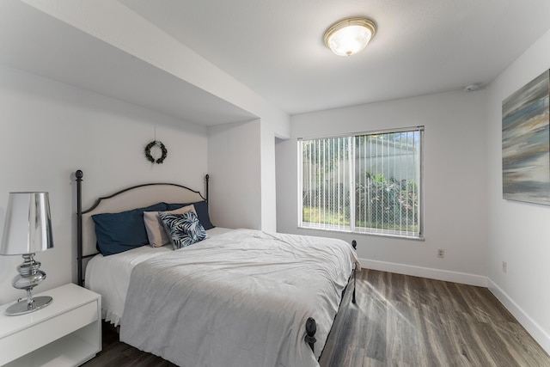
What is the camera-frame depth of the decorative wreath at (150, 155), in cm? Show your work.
Opposite edges: (155, 140), (155, 163)
Physical size across the line of sight ≈ 29.2 cm
Size in the image = 163 - 140 = 23 px
Focal length ≈ 230 px
Distance = focal length × physical size / size in the image = 230 × 29.2 / 23 = 292.0 cm
